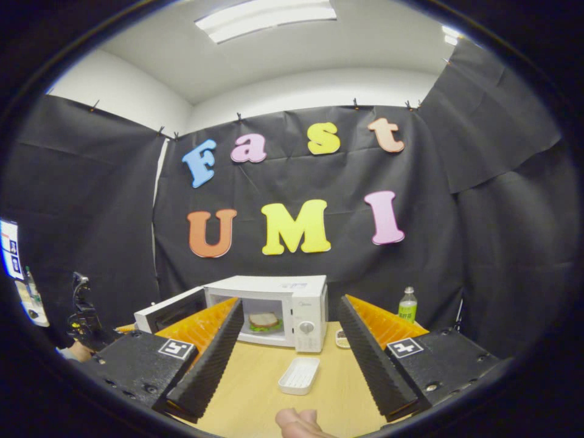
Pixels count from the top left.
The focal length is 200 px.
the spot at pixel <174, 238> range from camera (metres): 0.993
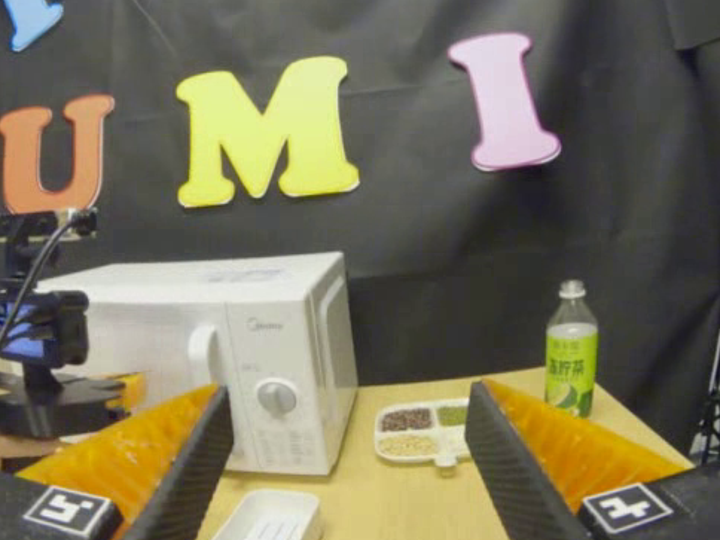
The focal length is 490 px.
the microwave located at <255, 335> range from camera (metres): 0.460
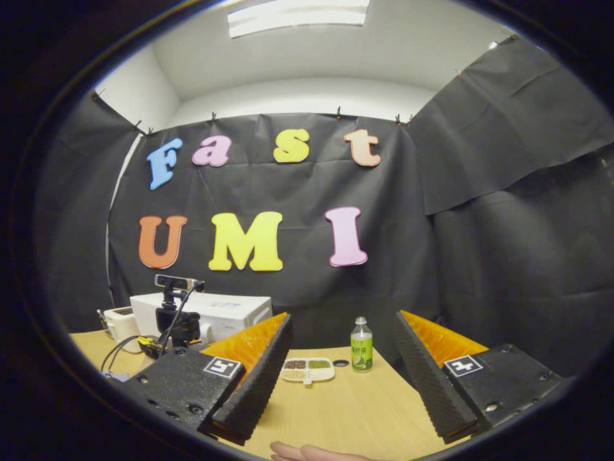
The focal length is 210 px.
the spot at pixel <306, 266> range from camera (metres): 0.872
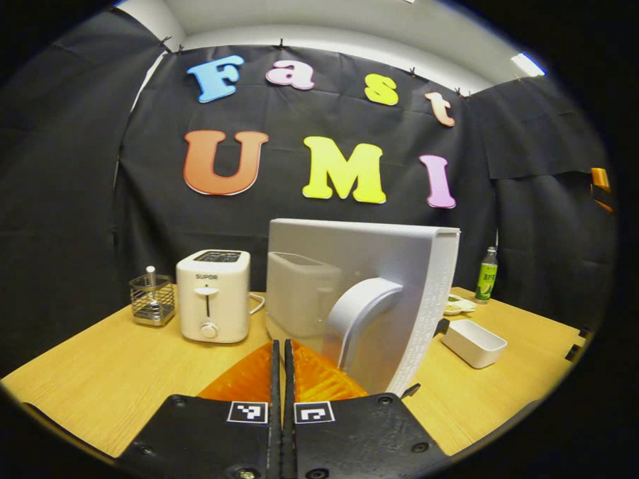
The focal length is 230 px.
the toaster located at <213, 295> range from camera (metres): 0.312
